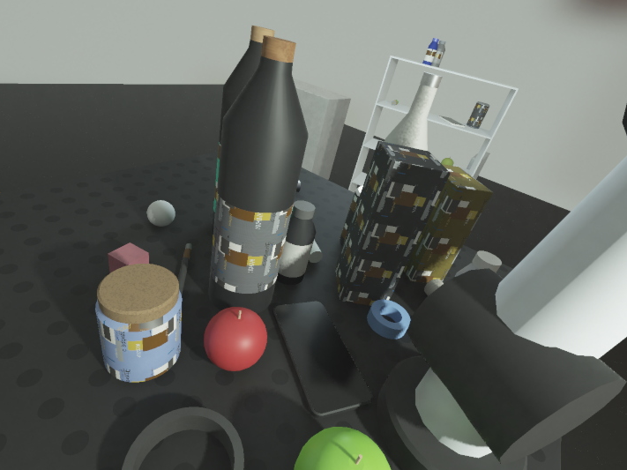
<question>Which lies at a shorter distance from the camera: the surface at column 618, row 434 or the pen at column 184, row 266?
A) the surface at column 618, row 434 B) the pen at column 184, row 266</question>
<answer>B) the pen at column 184, row 266</answer>
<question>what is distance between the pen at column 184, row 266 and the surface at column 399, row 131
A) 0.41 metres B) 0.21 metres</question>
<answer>A) 0.41 metres</answer>
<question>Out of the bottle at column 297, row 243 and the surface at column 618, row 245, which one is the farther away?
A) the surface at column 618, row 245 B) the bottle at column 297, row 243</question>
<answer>B) the bottle at column 297, row 243</answer>
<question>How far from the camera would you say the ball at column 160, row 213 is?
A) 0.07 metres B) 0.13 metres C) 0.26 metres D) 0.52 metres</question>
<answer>D) 0.52 metres</answer>
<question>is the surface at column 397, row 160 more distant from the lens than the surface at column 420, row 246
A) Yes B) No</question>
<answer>B) No</answer>
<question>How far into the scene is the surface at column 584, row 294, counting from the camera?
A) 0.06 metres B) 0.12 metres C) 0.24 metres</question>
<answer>C) 0.24 metres</answer>
